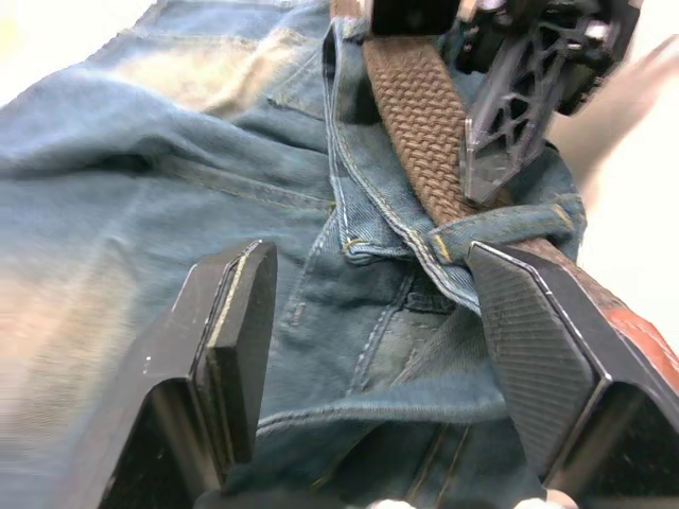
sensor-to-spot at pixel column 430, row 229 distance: 16.3 cm
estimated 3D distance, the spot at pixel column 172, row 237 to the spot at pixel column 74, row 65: 25.8 cm
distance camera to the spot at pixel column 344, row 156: 20.3 cm
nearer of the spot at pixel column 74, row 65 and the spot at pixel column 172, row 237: The spot at pixel column 172, row 237
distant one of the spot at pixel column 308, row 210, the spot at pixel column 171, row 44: The spot at pixel column 171, row 44
